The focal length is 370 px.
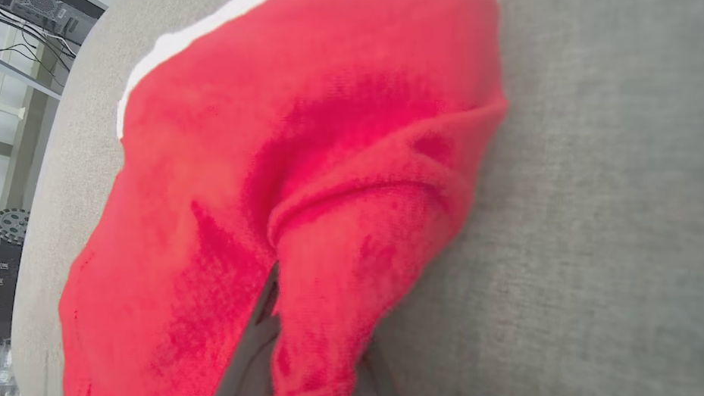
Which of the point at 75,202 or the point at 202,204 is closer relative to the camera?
the point at 202,204

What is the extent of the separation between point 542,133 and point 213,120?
0.075m

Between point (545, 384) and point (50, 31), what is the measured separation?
1.599 meters

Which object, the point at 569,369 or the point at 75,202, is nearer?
the point at 569,369

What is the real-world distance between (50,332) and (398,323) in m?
0.319

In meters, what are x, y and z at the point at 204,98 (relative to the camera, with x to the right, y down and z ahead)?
(-0.036, -0.024, 0.088)

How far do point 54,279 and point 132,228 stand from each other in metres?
0.256

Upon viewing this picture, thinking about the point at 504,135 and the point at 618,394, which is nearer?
the point at 618,394

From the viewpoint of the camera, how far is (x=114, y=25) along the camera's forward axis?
35.6 cm

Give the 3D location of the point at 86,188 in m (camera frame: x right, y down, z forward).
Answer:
(-0.209, -0.008, 0.270)

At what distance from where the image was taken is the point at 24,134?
1691 millimetres

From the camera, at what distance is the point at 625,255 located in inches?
2.97

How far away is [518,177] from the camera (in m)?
0.090

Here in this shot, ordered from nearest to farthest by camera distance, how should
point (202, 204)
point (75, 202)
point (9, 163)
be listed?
point (202, 204)
point (75, 202)
point (9, 163)

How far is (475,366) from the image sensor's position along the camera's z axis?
3.31 inches

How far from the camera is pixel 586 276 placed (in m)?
0.078

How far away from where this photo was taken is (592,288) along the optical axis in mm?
77

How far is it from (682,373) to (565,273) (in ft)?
0.079

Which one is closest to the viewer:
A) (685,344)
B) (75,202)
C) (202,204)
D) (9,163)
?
(685,344)

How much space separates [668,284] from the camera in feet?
0.232

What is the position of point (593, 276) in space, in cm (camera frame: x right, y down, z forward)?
(4.7, 1.6, 7.7)

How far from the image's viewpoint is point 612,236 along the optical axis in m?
0.078

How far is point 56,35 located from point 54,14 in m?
0.068
